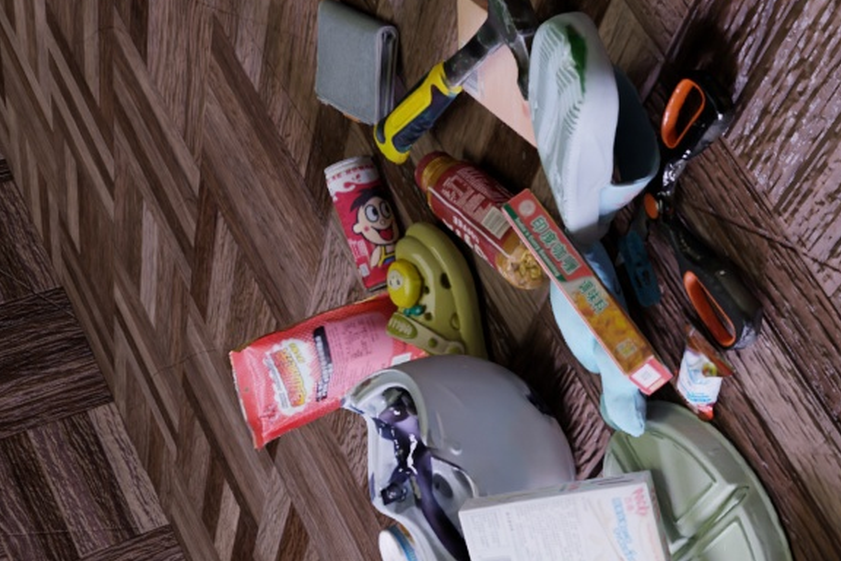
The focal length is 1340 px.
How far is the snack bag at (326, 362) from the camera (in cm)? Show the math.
Edge pixels: (252, 441), (424, 352)
True size ≈ 19.7 cm
Size in the image = sqrt((424 - 252)^2 + (441 - 352)^2) = 194 px
Depth = focal length * true size / size in the image = 1340 * 19.7 / 194 = 136.1 cm
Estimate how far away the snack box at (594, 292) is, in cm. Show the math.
Edge pixels: (511, 198), (661, 387)
True size ≈ 17.2 cm
Size in the image = sqrt((661 - 511)^2 + (387 - 198)^2) = 241 px
Depth = focal length * true size / size in the image = 1340 * 17.2 / 241 = 95.6 cm
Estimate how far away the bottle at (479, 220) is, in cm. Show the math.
Edge pixels: (417, 161), (546, 281)
True size ≈ 14.9 cm
Size in the image = sqrt((546 - 417)^2 + (281 - 161)^2) = 176 px
Depth = focal length * true size / size in the image = 1340 * 14.9 / 176 = 113.4 cm
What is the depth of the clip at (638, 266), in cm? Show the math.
Edge pixels: (630, 223), (651, 308)
True size ≈ 6.3 cm
Size in the image = sqrt((651 - 630)^2 + (308 - 223)^2) = 88 px
Depth = focal length * true size / size in the image = 1340 * 6.3 / 88 = 95.9 cm
